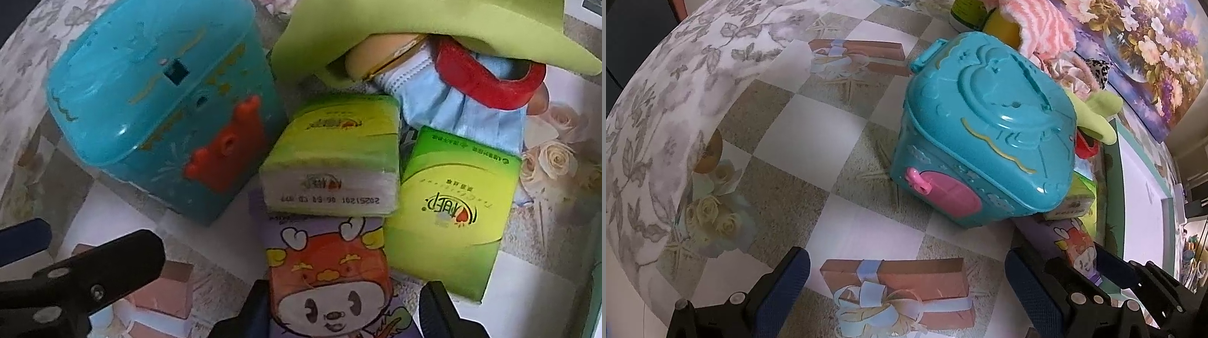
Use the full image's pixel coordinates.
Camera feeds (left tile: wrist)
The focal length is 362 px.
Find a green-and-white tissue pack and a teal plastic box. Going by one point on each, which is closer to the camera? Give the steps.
Green-and-white tissue pack: at (332, 155), depth ≈ 11.8 cm
Teal plastic box: at (160, 91), depth ≈ 9.6 cm
Depths: 9.6 < 11.8
Closer: teal plastic box
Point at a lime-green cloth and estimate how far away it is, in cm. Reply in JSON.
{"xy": [431, 14], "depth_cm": 12.5}
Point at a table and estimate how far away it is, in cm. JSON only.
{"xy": [543, 232], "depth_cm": 14.7}
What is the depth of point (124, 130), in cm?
9.3
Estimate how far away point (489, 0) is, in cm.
14.0
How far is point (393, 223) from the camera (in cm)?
13.6
